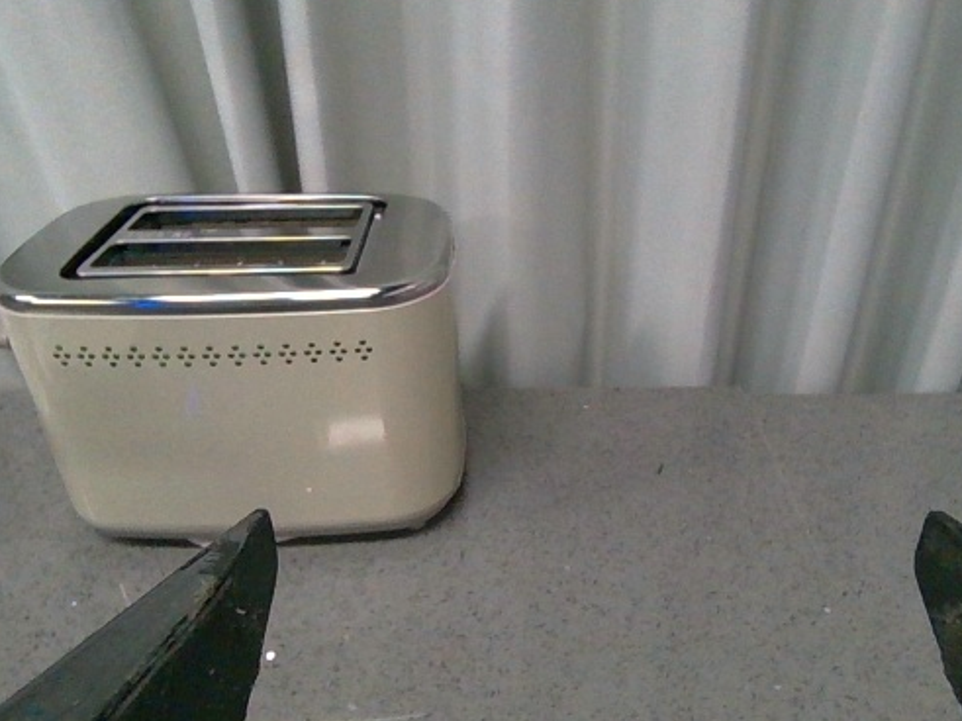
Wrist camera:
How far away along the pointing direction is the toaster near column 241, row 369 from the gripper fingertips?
11.1 in
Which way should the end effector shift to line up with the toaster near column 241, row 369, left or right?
left
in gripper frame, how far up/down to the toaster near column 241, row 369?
5.8 in down
